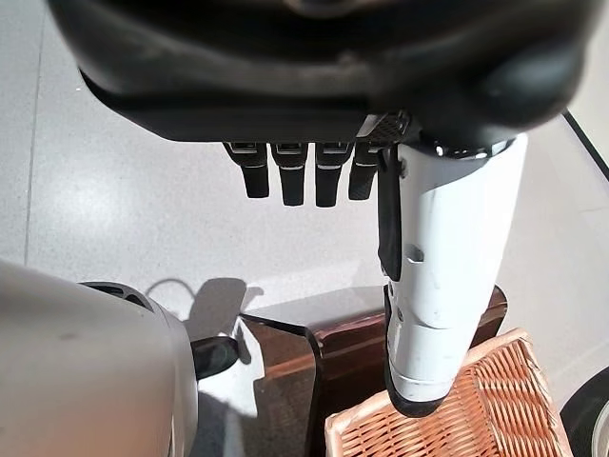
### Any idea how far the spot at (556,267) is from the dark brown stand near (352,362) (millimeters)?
912 millimeters

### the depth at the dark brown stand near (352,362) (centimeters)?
29.0 centimeters

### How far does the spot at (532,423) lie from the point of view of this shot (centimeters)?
31.7 centimeters

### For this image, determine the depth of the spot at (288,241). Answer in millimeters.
661 millimeters

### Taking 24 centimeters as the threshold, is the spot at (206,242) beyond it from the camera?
yes

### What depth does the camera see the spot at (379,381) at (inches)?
12.2 inches

